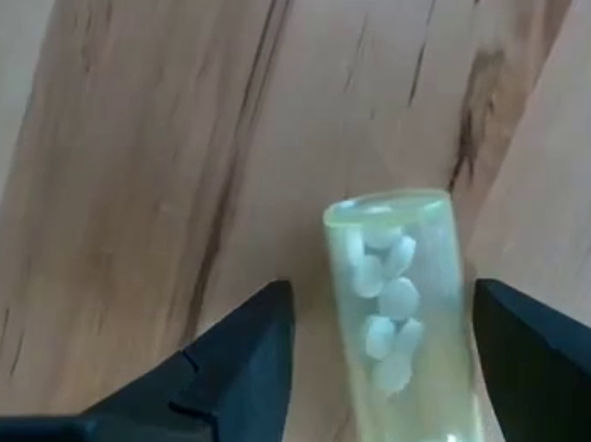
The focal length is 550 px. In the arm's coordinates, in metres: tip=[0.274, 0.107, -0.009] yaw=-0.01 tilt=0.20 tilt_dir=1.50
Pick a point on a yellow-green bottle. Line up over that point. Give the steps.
Yellow-green bottle: pixel (401, 346)
Spot straight below the gripper: (393, 299)
Gap right in the image ≈ 0.001 m
Gap up in the image ≈ -0.007 m
Image right, in the arm's axes = (cos(yaw), sin(yaw)) = (cos(-0.01), sin(-0.01)) = (1.000, -0.010)
Image up, in the arm's axes = (-sin(yaw), cos(yaw)) = (0.010, 1.000)
Move = gap right · image right + gap up · image up = 0.001 · (1.000, -0.010) + (-0.007) · (0.010, 1.000) = (0.001, -0.007) m
Goal = tip + move = (0.274, 0.107) + (0.001, -0.007) = (0.275, 0.100) m
Distance to move = √(0.001² + (-0.007)²) = 0.007 m
Lined up before moving (within 0.02 m)? 0.007 < 0.02, so yes
